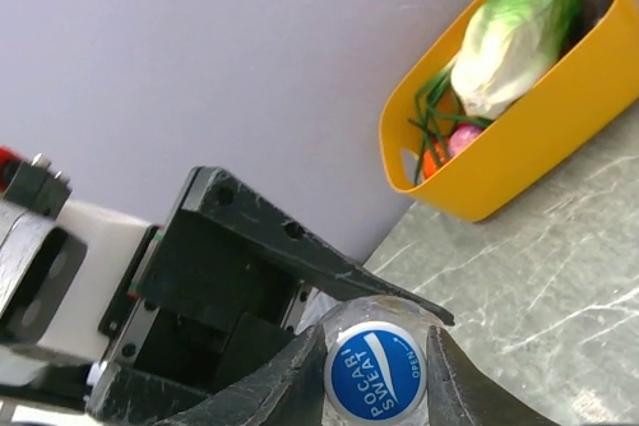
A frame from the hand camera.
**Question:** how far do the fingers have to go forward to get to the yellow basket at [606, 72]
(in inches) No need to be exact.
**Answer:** roughly 15 inches

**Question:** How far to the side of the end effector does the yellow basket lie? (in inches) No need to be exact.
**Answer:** right: 8 inches

